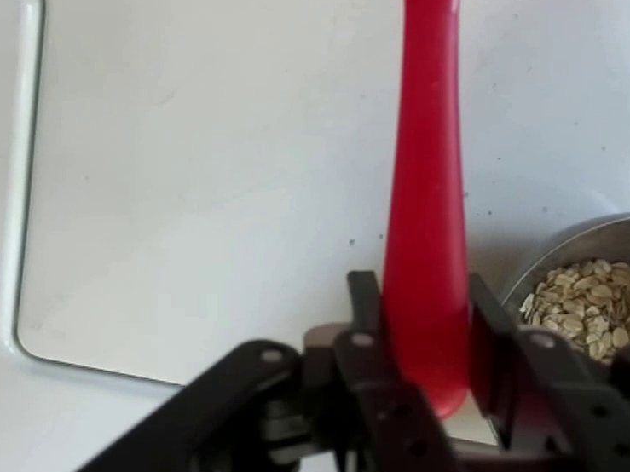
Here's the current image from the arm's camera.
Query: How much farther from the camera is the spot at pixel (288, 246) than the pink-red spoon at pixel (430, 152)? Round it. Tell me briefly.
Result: Around 14 cm, I think.
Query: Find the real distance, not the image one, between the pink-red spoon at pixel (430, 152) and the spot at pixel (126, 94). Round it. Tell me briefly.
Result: I get 18 cm.
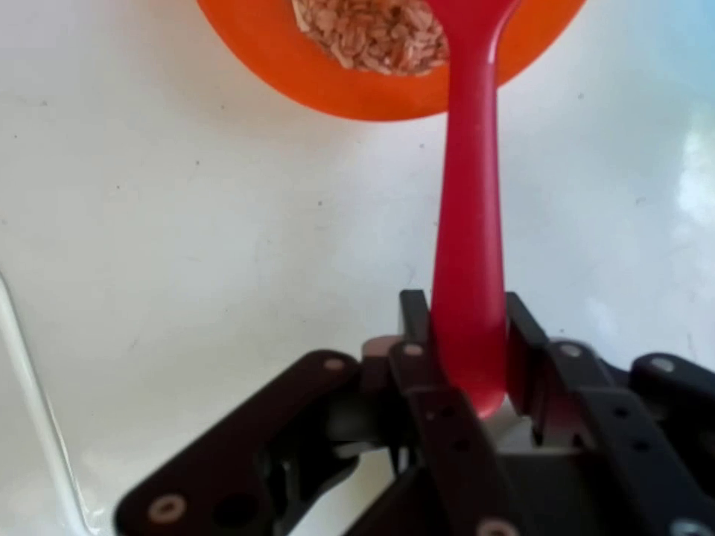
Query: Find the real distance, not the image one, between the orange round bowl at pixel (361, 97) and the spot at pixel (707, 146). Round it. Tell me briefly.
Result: I get 12 cm.
